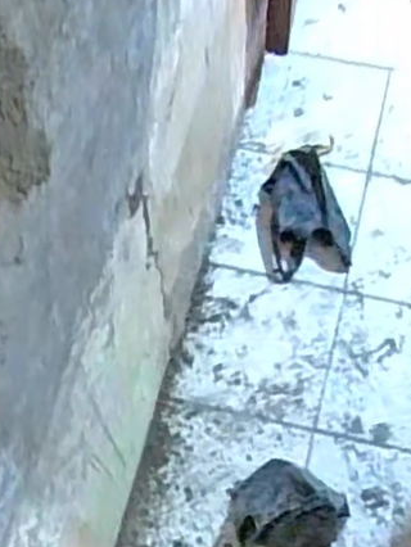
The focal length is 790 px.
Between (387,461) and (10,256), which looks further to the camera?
(387,461)

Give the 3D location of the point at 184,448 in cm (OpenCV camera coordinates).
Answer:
(-4.0, 32.8, 146.5)

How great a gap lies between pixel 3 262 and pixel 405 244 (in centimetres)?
113.0

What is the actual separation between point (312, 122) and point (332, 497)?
84.7cm

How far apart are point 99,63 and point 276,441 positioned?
2.799 feet

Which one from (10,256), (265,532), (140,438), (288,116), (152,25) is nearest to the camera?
(10,256)

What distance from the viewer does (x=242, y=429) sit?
1.491 metres

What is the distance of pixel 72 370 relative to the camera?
0.954 metres

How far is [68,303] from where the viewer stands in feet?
2.975

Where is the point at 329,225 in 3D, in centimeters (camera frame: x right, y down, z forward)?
(25.6, -9.8, 166.2)

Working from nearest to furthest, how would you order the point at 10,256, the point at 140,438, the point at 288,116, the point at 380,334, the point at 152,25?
the point at 10,256 < the point at 152,25 < the point at 140,438 < the point at 380,334 < the point at 288,116

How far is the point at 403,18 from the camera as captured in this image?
1.974m

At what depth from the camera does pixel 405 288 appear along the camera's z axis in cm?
162.7

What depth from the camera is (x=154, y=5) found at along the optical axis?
3.271 feet

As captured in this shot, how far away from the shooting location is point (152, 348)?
1373 mm

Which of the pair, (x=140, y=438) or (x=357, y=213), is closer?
(x=140, y=438)

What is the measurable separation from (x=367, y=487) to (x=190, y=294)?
509 millimetres

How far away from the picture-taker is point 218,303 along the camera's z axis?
161.2 cm

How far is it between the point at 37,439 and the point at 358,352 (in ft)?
2.759

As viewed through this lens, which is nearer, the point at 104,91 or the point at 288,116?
the point at 104,91

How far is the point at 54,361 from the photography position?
887mm

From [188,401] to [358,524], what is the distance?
39.0cm

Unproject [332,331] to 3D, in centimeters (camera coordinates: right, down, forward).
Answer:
(25.1, 11.7, 157.6)
